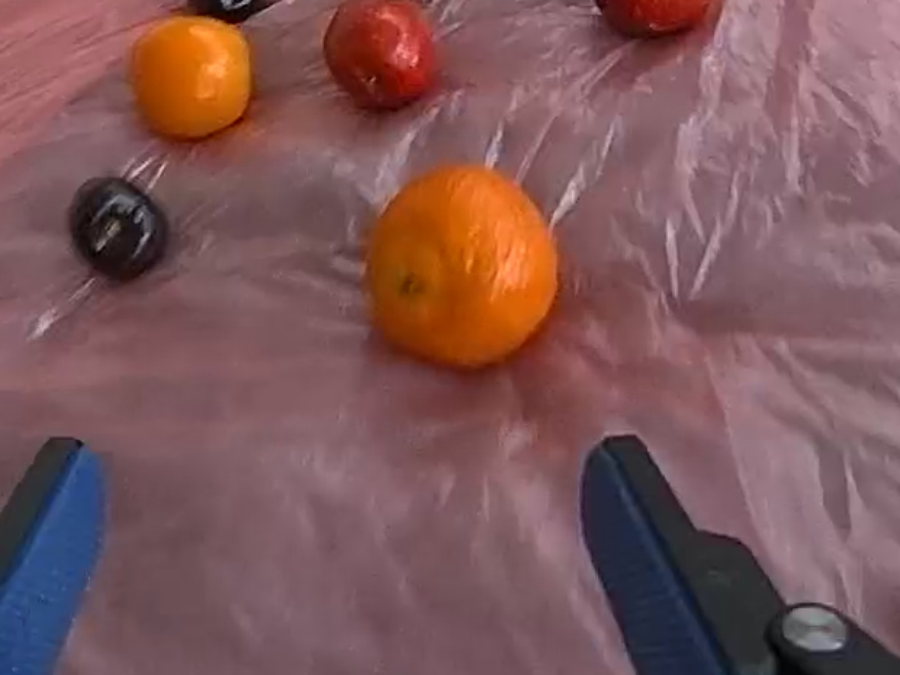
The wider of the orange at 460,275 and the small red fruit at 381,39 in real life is the orange.
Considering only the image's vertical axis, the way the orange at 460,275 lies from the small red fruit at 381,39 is down.
